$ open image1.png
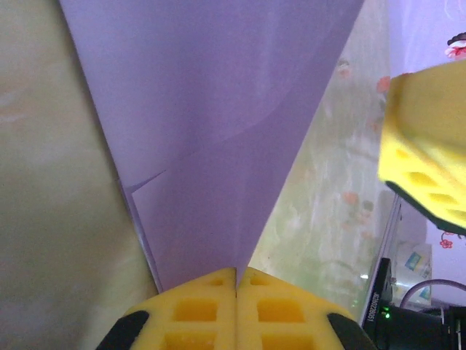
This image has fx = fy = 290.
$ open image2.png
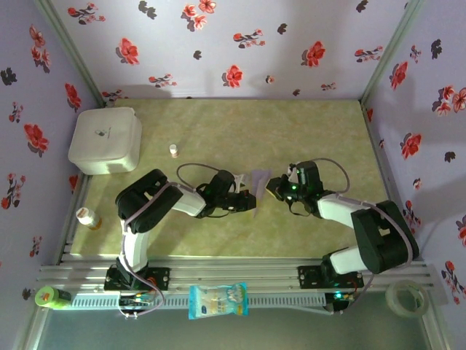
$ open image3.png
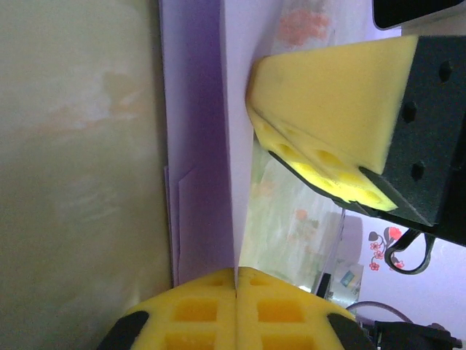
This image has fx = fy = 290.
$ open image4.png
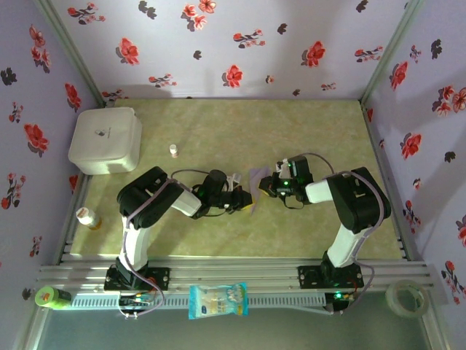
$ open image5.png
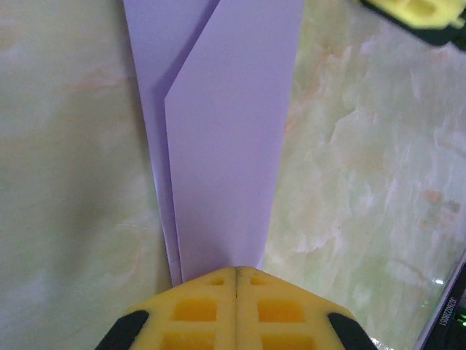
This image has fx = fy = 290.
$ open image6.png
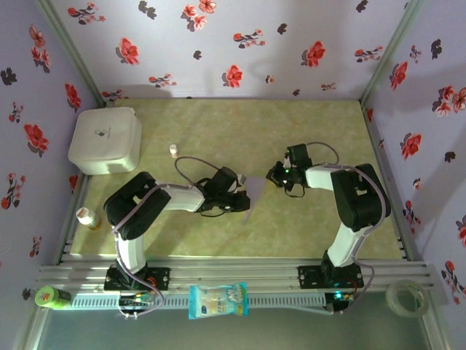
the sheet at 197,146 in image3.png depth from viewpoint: 75 mm
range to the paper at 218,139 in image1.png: 103 mm
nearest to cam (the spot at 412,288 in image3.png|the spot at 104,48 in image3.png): the spot at 104,48 in image3.png
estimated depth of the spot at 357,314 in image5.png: 165 mm
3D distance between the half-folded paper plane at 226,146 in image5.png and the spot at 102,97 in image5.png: 35 mm
